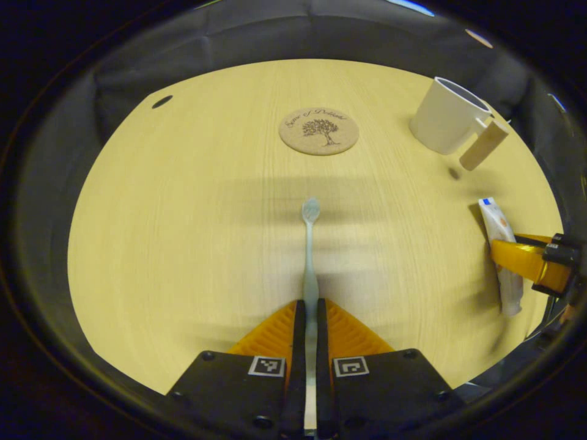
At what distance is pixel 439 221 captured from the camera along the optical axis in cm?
16.6

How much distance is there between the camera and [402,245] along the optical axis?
160 millimetres

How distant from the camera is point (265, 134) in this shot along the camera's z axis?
218mm

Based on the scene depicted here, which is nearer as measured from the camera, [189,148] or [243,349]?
[243,349]

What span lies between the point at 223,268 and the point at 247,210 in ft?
0.213

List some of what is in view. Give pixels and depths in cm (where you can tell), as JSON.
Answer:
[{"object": "coaster", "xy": [319, 131]}, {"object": "toothbrush", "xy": [309, 256], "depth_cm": 16.1}, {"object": "desktop", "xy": [194, 214], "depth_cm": 18.4}]

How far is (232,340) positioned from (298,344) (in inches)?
3.54

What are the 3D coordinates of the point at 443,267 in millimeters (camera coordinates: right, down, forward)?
(149, 53, 149)

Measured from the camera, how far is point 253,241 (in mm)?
170

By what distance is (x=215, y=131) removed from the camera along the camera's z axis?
0.754 feet

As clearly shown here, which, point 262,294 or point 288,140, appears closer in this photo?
point 262,294

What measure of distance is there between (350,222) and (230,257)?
4.47 inches

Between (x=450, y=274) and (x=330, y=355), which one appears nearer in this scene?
(x=330, y=355)

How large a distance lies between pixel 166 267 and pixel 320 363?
175 mm

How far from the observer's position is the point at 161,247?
174 millimetres

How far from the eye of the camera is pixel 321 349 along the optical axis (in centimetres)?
7.8

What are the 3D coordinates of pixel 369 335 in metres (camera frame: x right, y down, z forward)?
(0.042, 0.076, 0.087)

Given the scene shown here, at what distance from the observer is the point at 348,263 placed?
158mm
